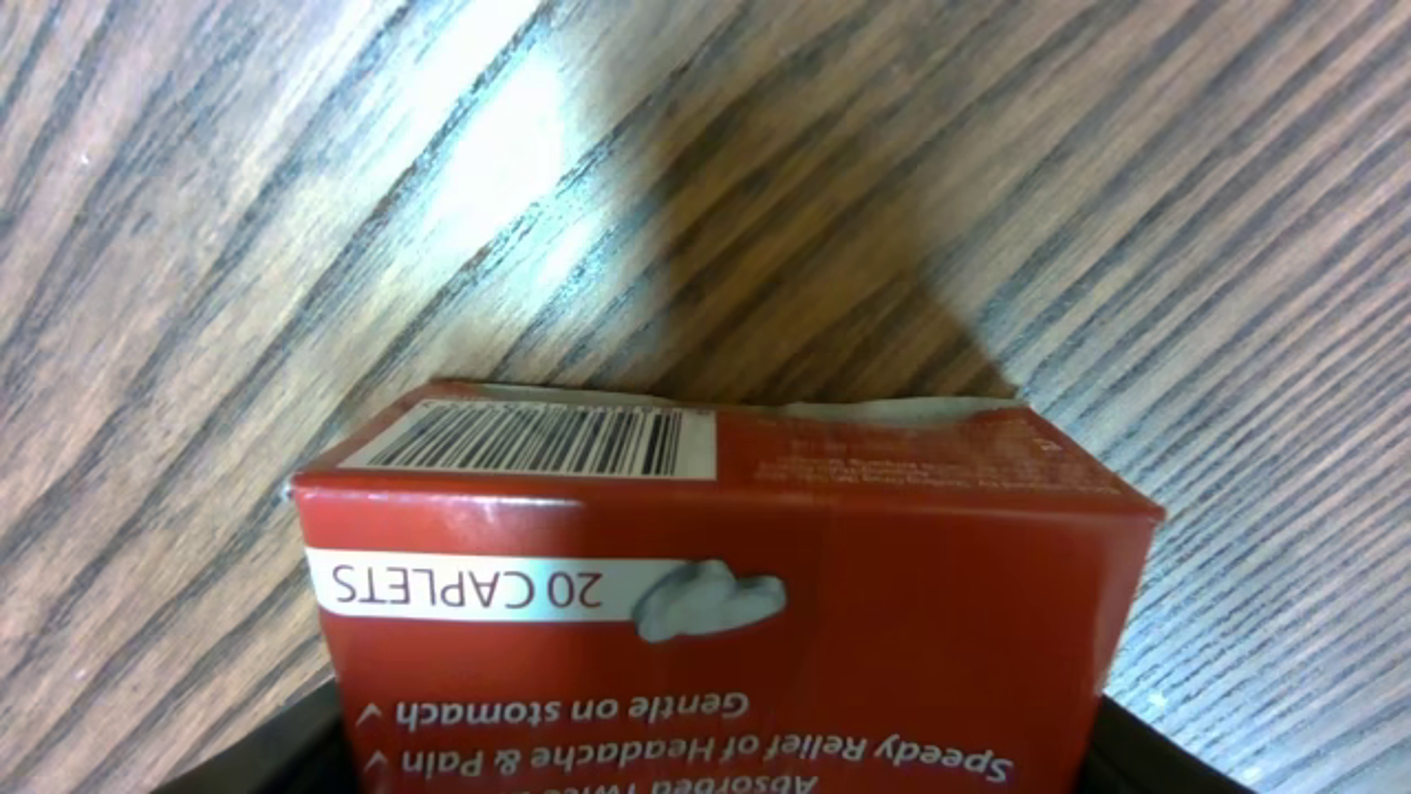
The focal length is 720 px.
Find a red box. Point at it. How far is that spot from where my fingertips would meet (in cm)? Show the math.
Where the fingertips would meet: pixel (697, 656), depth ≈ 9.5 cm
Red box: pixel (664, 596), depth ≈ 5.8 cm
Ahead = object depth - fingertip depth = 5.8 - 9.5 = -3.7 cm
Right of the fingertips ≈ -0.3 cm
Down from the fingertips ≈ -1.8 cm
Total distance = √(ahead² + right² + down²) = √((-3.7)² + (-0.3)² + (-1.8)²) = 4.1 cm
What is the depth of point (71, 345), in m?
0.08
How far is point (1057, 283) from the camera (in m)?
0.08
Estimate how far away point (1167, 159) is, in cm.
7.5
